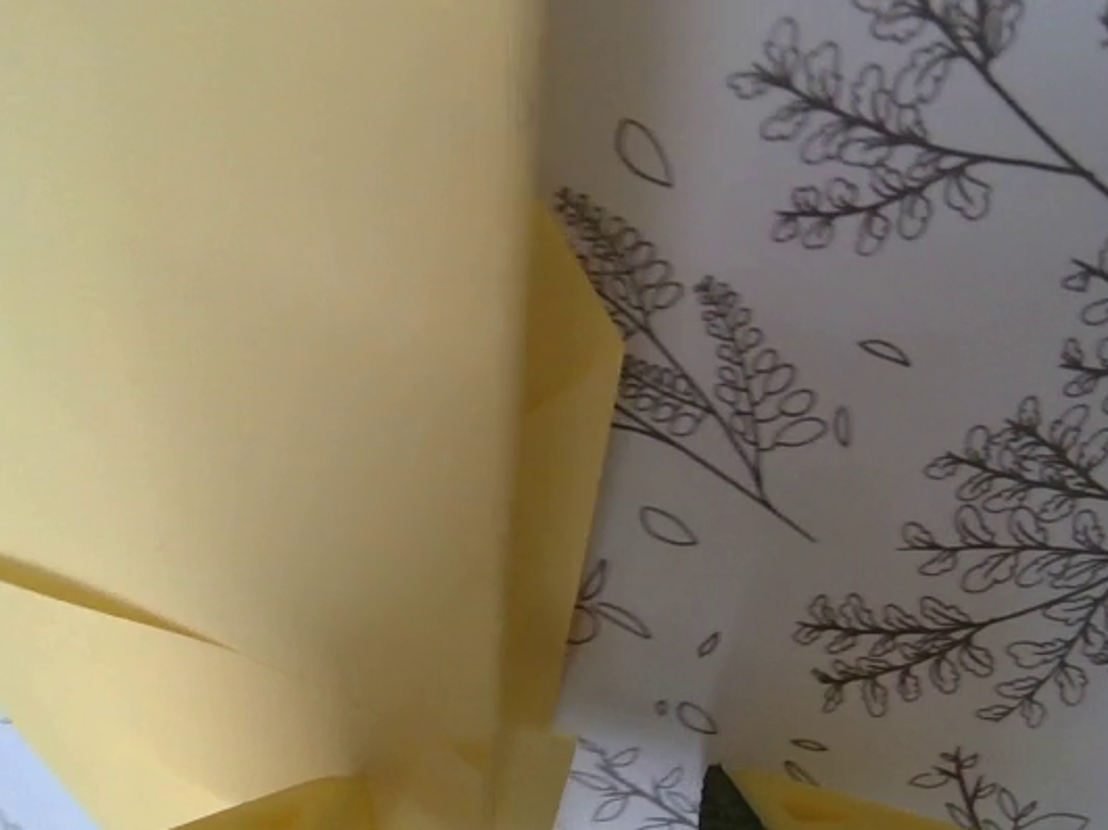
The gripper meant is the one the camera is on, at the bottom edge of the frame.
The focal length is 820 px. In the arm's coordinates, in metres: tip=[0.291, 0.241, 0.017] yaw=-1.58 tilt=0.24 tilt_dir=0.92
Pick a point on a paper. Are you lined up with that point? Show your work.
Paper: at (844, 213)
Spot straight below the gripper: (551, 777)
Offset right in the picture ≈ 0.027 m
Offset up in the picture ≈ 0.064 m
Picture right, in the arm's axes = (cos(yaw), sin(yaw)) = (cos(-1.58), sin(-1.58)) = (-0.009, -1.000)
Picture up, in the arm's axes = (-sin(yaw), cos(yaw)) = (1.000, -0.009)
Move = offset right · picture right + offset up · picture up = 0.027 · (-0.009, -1.000) + 0.064 · (1.000, -0.009) = (0.064, -0.028) m
New position = tip + move = (0.291, 0.241) + (0.064, -0.028) = (0.355, 0.213) m
Length of the move = √(0.064² + (-0.028)²) = 0.070 m
Lined up (within 0.02 m)? 0.070 ≥ 0.02, so no
